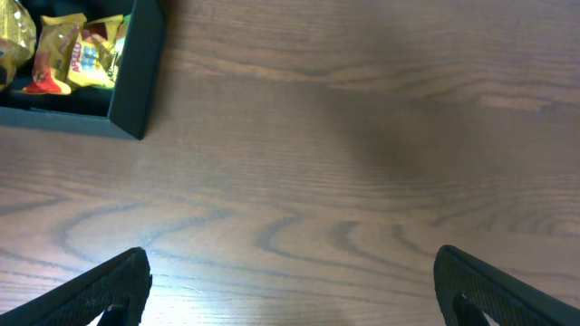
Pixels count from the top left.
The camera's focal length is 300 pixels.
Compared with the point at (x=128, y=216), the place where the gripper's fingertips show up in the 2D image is lower.
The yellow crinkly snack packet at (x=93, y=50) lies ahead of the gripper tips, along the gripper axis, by 30 centimeters.
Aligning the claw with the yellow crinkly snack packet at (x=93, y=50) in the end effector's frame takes 23 centimeters left and 5 centimeters up.
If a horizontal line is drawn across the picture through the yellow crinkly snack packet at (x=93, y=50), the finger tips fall below it.
